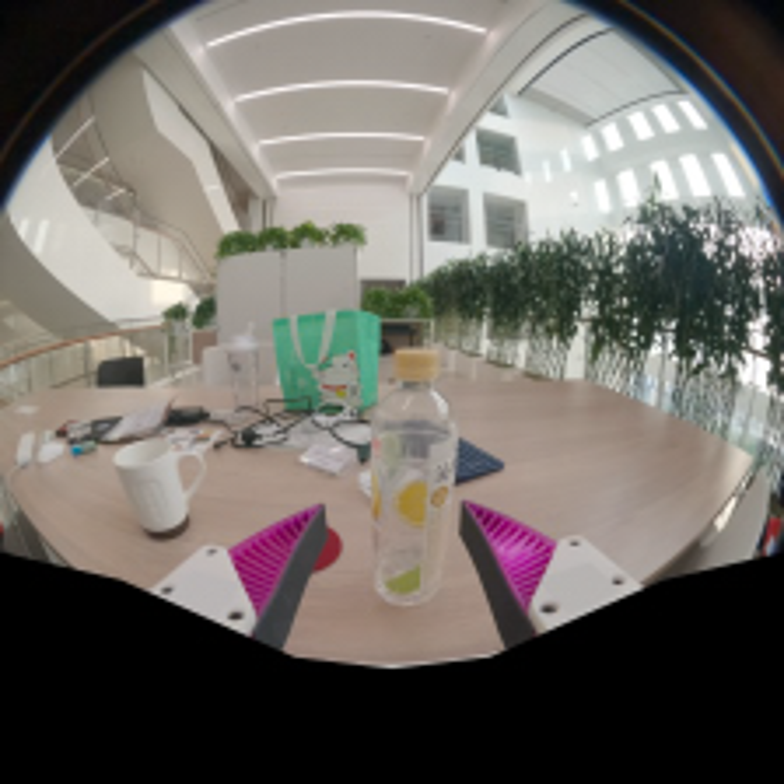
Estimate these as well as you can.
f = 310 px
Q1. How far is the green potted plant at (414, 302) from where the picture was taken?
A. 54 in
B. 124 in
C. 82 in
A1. B. 124 in

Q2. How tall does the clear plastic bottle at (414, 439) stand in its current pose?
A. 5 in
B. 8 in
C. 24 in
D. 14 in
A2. B. 8 in

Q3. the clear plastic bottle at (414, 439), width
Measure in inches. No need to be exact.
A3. 2 in

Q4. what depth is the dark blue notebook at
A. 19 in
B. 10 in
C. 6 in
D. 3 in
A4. A. 19 in

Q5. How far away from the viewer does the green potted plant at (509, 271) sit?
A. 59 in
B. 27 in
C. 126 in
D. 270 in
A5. C. 126 in

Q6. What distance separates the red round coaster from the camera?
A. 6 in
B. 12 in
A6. B. 12 in

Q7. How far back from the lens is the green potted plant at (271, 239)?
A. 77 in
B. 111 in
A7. B. 111 in

